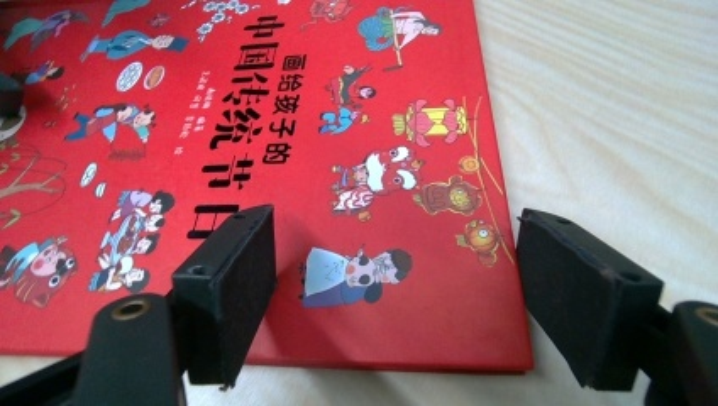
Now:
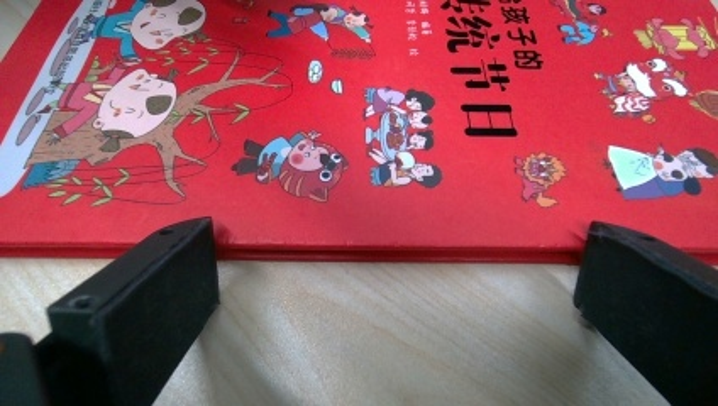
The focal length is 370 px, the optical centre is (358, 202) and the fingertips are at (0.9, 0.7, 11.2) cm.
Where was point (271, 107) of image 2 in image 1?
[39, 212]
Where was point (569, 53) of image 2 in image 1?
[319, 144]
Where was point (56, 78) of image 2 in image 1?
out of view
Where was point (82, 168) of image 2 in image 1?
out of view
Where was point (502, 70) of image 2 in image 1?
[248, 166]
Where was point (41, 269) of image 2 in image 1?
out of view
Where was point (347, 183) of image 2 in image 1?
[68, 288]
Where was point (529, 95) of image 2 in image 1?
[261, 193]
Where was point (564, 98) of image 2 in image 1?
[292, 196]
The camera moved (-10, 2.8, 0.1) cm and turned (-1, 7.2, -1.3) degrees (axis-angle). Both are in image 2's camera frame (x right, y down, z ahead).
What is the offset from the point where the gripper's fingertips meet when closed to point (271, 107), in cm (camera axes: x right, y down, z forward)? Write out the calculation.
Match in image 1: (39, 212)
Lens distortion: small
With the camera's turn undone = (39, 212) rotated by (1, -7.2, 1.3) degrees = (-52, 198)
Shift in x = -52 − 271 = -323 px
Pixels from centre = -52 − 358 = -410 px
Depth = (focal length × move right − pixels from centre × move ahead) ÷ shift = (370 × (-10) − (-410) × 0.1) ÷ (-323) = (-3700 − (-41)) ÷ (-323) = -3659 ÷ (-323) = 11.3 cm
Right of the camera = (x − centre x) × depth ÷ focal length = (271 − 358) × 11.3 ÷ 370 = -2.7 cm
Down from the camera = (y − centre y) × depth ÷ focal length = (107 − 202) × 11.3 ÷ 370 = -2.9 cm
Offset = (right, down, depth) − fingertips = (-2.7, -2.9, 11.3) − (0.9, 0.7, 11.2) = (-3.6, -3.6, 0.1) cm
Would the fingertips close on that exact spot? no
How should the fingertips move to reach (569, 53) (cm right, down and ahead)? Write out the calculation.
Match in image 1: (319, 144)
Lens distortion: small
With the camera's turn undone = (319, 144) rotated by (1, -7.2, 1.3) degrees = (272, 135)
Shift in x = 272 − 569 = -297 px
Pixels from centre = 272 − 358 = -86 px
Depth = (focal length × move right − pixels from centre × move ahead) ÷ shift = (370 × (-10) − (-86) × 0.1) ÷ (-297) = (-3700 − (-8.6)) ÷ (-297) = -3691.4 ÷ (-297) = 12.4 cm
Right of the camera ≈ 7.2 cm
Down from the camera ≈ -5.1 cm
Offset = (right, down, depth) − fingertips = (7.2, -5.1, 12.4) − (0.9, 0.7, 11.2) = (6.3, -5.8, 1.2) cm
Would the fingertips close on that exact spot? no
